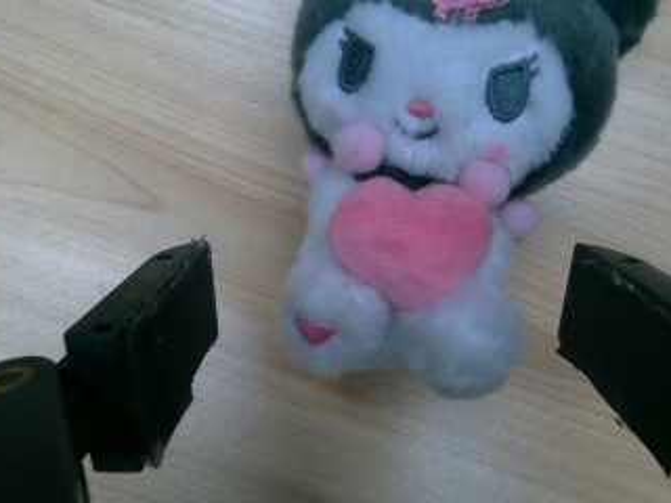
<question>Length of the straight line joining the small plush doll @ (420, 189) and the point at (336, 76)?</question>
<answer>~3.0 cm</answer>
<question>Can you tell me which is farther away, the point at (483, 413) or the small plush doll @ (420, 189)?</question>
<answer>The point at (483, 413)</answer>
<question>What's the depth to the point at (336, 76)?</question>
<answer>~9.5 cm</answer>
